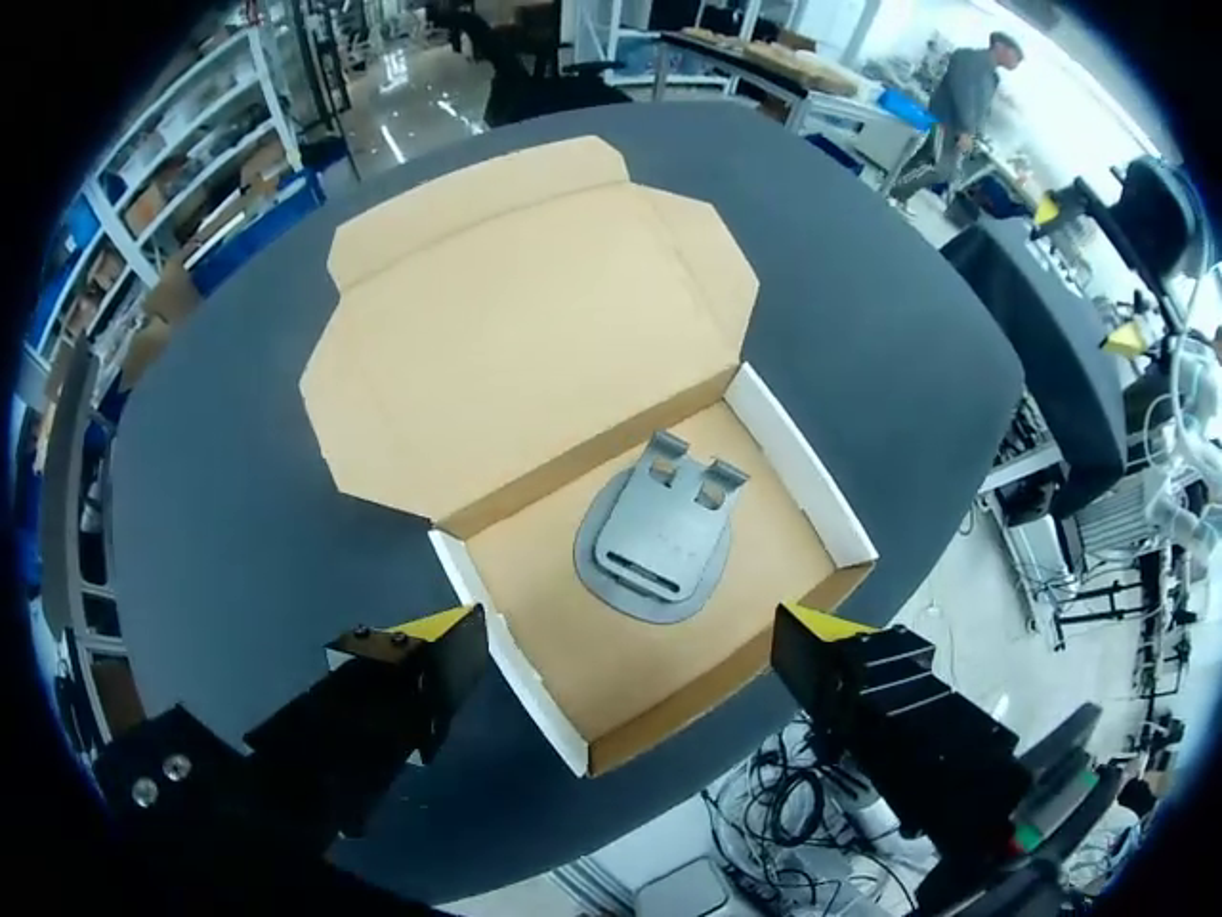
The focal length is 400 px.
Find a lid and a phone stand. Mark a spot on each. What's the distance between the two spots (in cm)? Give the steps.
Lid: pixel (514, 325), depth ~ 19.5 cm
Phone stand: pixel (659, 547), depth ~ 22.0 cm
Offset across the image ~ 14.1 cm
Depth offset = 22.0 - 19.5 = 2.5 cm
Straight-line distance = sqrt(offset across the image**2 + depth offset**2) = sqrt(14.1**2 + 2.5**2) = 14.3 cm
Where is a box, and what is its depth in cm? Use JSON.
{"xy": [802, 470], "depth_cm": 23.4}
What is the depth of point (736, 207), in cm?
34.4
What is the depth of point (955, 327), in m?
0.338
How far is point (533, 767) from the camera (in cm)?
18.2
